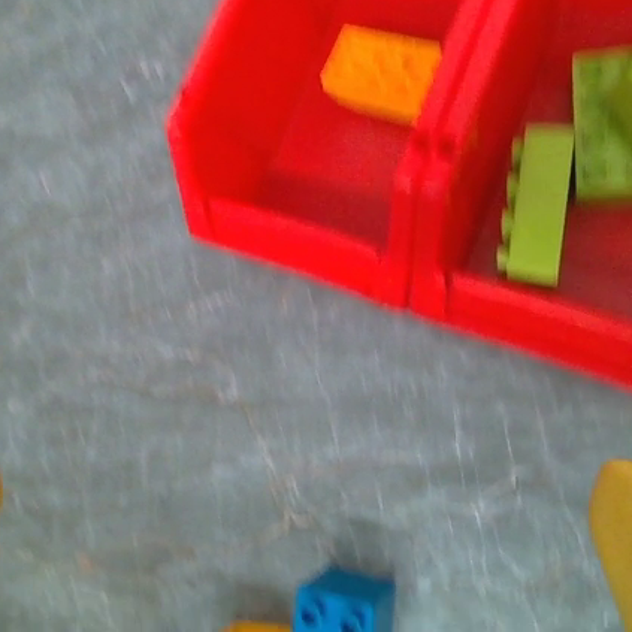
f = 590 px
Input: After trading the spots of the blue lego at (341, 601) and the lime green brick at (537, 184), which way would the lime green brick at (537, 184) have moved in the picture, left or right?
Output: left
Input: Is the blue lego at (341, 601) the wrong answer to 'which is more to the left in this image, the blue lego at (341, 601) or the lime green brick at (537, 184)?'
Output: no
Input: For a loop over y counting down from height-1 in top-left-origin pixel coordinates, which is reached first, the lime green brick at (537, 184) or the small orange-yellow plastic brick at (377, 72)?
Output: the lime green brick
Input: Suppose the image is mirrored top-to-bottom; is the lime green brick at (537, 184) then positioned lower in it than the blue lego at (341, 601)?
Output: yes
